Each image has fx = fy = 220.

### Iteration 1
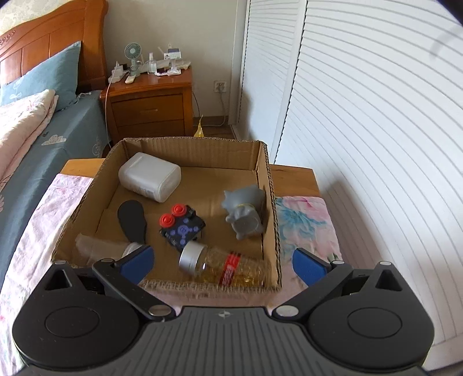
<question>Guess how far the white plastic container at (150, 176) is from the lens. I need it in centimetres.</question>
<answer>30.8</answer>

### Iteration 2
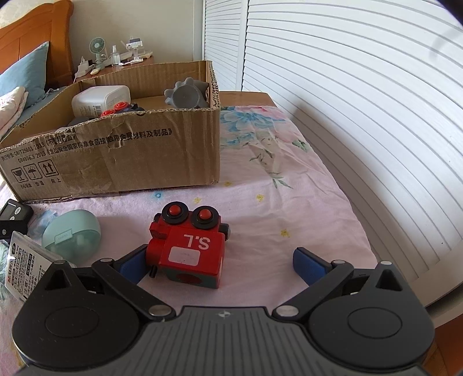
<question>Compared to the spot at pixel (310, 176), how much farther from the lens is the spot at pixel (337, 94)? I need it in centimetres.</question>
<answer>10.9</answer>
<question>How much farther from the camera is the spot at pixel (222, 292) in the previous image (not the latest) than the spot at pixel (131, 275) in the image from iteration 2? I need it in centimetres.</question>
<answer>7.8</answer>
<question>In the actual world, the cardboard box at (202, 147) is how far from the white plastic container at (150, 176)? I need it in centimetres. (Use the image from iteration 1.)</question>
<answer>10.4</answer>
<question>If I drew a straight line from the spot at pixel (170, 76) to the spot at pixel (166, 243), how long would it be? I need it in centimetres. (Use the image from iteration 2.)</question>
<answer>31.9</answer>
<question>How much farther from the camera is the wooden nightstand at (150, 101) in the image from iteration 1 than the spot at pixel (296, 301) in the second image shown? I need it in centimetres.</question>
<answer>89.7</answer>
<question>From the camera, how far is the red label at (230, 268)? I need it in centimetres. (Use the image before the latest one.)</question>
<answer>21.5</answer>
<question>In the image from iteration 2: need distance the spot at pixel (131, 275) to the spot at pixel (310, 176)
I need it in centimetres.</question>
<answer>18.4</answer>
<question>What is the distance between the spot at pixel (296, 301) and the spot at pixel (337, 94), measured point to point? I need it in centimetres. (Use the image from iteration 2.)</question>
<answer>38.3</answer>
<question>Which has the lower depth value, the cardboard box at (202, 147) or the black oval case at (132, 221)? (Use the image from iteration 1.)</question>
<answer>black oval case</answer>
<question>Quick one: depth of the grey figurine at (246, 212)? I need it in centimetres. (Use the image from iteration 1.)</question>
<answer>24.8</answer>
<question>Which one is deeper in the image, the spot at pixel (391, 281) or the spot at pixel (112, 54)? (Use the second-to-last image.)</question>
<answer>spot at pixel (112, 54)</answer>
